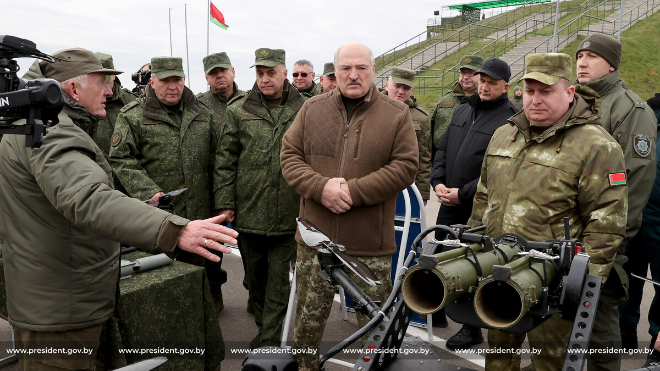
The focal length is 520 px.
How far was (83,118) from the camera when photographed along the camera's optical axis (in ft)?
8.22

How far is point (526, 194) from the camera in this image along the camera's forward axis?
2.74 meters

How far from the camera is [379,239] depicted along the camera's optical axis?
130 inches

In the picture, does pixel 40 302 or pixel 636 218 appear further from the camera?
pixel 636 218

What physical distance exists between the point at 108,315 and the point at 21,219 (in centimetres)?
60

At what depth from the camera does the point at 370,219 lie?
3.30 m

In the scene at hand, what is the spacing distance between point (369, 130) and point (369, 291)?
3.28 ft

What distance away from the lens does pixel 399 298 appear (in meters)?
1.81

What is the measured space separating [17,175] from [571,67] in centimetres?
276

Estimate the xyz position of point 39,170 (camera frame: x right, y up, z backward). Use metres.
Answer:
(-1.16, 0.06, -2.10)

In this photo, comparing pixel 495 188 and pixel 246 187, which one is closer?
pixel 495 188

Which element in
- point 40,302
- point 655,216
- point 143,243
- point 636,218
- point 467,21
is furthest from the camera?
point 467,21

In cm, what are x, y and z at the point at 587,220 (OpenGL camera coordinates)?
(133, -18, -271)

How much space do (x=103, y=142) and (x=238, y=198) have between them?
2.16 m

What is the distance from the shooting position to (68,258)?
7.64 ft

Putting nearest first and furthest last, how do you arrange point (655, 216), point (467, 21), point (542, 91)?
point (542, 91) < point (655, 216) < point (467, 21)

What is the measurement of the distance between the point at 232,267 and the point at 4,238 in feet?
13.9

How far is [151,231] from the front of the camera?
6.22ft

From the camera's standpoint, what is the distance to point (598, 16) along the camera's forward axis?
1245 inches

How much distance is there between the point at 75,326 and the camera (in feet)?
7.77

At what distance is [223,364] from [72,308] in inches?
69.0

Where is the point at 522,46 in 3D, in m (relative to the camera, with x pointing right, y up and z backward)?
(10.97, 7.94, -29.88)

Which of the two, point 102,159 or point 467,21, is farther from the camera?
point 467,21
